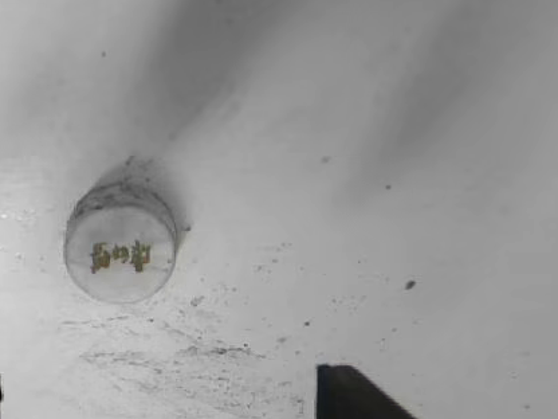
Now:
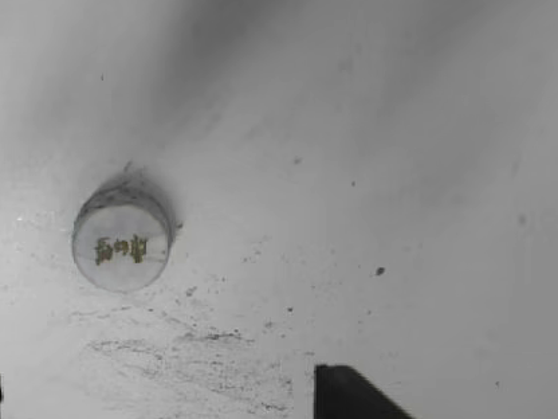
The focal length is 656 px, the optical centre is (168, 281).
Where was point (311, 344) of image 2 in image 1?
[328, 361]
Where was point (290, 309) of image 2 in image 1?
[307, 323]
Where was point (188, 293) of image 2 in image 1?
[194, 303]
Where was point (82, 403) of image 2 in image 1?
[72, 418]
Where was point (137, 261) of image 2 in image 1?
[138, 269]
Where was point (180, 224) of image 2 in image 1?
[188, 227]
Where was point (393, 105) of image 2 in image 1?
[439, 99]
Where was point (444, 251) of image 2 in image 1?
[483, 265]
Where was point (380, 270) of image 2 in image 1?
[410, 284]
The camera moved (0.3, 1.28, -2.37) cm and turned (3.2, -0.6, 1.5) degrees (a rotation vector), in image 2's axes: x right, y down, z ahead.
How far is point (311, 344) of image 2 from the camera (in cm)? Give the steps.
Same point in image 1: (328, 361)
Lens distortion: small
With the camera's turn undone = (328, 361) rotated by (-3.2, 0.6, -1.5) degrees = (339, 394)
Shift in y = 394 − 344 = 50 px
Pixels from centre = 394 − 281 = 113 px
Depth = (focal length × move down − pixels from centre × move ahead) / shift = (656 × 1.28 − 113 × (-2.37)) / 50 = (839.68 − (-267.81)) / 50 = 1107.49 / 50 = 22.1 cm
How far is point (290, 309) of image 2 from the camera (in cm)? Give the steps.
Same point in image 1: (307, 323)
Lens distortion: small
With the camera's turn undone = (307, 323) rotated by (-3.2, 0.6, -1.5) degrees = (316, 356)
Shift in y = 356 − 309 = 47 px
Pixels from centre = 356 − 281 = 75 px
Depth = (focal length × move down − pixels from centre × move ahead) / shift = (656 × 1.28 − 75 × (-2.37)) / 47 = (839.68 − (-177.75)) / 47 = 1017.43 / 47 = 21.6 cm
